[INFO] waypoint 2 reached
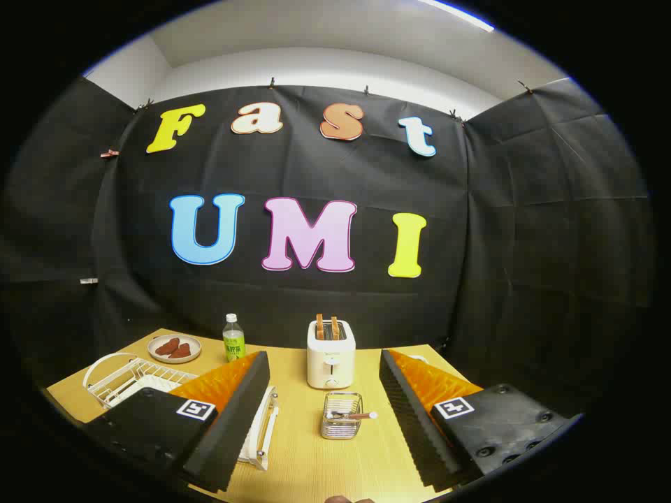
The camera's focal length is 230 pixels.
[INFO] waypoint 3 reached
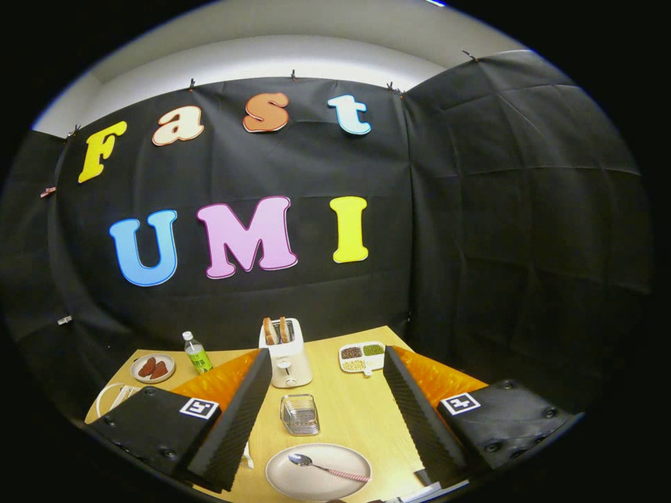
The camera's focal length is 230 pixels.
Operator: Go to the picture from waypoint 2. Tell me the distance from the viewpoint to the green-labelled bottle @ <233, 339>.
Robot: The picture puts the green-labelled bottle @ <233, 339> at a depth of 51.5cm.
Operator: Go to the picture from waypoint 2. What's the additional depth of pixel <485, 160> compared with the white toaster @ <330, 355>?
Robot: How much farther pixel <485, 160> is than the white toaster @ <330, 355> from the camera: 43.8cm.
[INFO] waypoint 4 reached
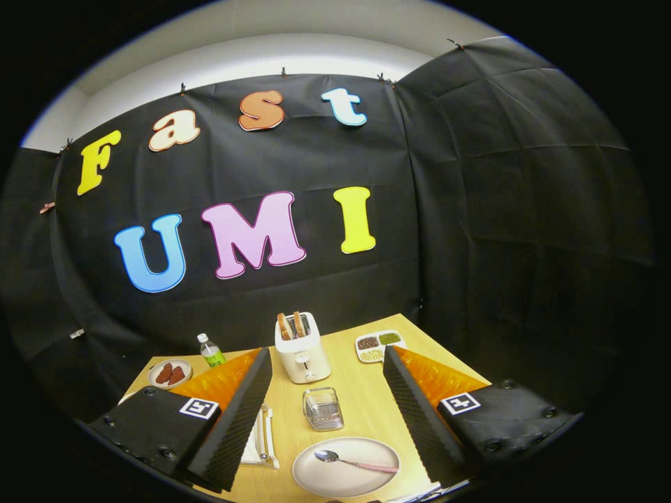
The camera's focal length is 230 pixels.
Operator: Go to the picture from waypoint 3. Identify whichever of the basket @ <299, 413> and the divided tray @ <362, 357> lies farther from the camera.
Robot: Comparing the divided tray @ <362, 357> and the basket @ <299, 413>, the more distant object is the divided tray.
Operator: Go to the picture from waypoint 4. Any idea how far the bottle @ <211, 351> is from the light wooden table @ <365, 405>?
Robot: A string stretched from the bottle @ <211, 351> to the light wooden table @ <365, 405> would measure 44.2cm.
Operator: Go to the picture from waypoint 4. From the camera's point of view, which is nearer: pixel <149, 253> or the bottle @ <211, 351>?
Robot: Of pixel <149, 253> and the bottle @ <211, 351>, the lower depth value goes to the bottle @ <211, 351>.
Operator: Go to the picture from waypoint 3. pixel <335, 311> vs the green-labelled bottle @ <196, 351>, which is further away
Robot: Ranking pixel <335, 311> and the green-labelled bottle @ <196, 351> by depth, the farther comes out as pixel <335, 311>.
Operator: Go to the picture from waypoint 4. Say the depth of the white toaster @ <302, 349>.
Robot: The distance between the lens and the white toaster @ <302, 349> is 50.6cm.
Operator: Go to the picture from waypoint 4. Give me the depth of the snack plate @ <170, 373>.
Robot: The snack plate @ <170, 373> sits 52.1cm from the camera.
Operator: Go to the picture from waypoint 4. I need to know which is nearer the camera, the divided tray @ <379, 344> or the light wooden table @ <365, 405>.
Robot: Weighing the divided tray @ <379, 344> against the light wooden table @ <365, 405> for camera distance, the nearer is the light wooden table.
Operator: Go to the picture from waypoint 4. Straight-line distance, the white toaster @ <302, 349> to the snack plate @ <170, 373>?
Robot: The white toaster @ <302, 349> and the snack plate @ <170, 373> sit about 53.2cm from each other.
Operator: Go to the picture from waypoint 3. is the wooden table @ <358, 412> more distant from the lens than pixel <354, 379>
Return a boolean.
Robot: False
